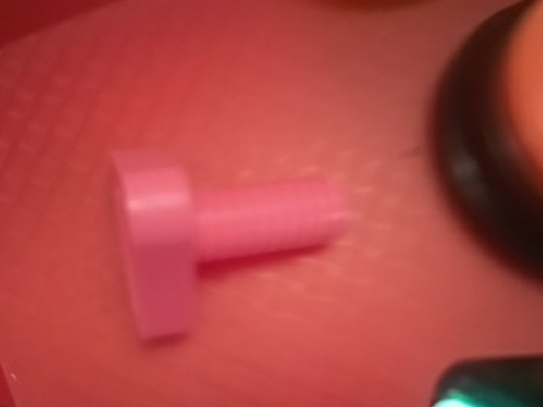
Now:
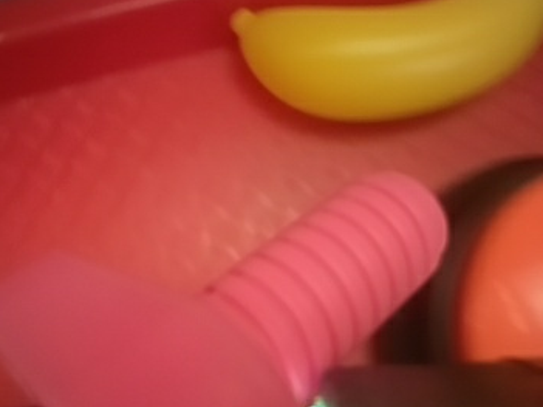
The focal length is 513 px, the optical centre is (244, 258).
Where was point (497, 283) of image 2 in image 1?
[521, 67]
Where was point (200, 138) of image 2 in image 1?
[253, 22]
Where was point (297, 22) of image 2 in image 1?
out of view
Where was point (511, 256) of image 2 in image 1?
[528, 45]
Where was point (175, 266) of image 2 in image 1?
[247, 125]
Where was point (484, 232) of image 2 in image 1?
[504, 34]
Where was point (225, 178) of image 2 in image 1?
[278, 51]
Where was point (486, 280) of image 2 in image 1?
[512, 66]
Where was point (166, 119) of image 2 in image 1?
[223, 11]
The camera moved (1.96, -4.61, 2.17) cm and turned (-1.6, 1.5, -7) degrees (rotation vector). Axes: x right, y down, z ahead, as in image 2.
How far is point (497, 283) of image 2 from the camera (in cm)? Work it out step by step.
Same point in image 1: (521, 67)
Lens distortion: too large to triangulate
Depth by eye ≈ 9.8 cm
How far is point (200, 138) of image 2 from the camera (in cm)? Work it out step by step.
Same point in image 1: (253, 22)
Lens distortion: small
With the camera's turn undone = (253, 22) rotated by (1.6, -1.5, 7) degrees = (270, 7)
Disparity in y = 7 - 138 = -131 px
Pixels from centre = 7 - 258 = -251 px
Depth = (focal length × move down - pixels from centre × move ahead) / disparity = (513 × (-4.61) - (-251) × 2.17) / (-131) = (-2364.93 - (-544.67)) / (-131) = -1820.26 / (-131) = 13.9 cm
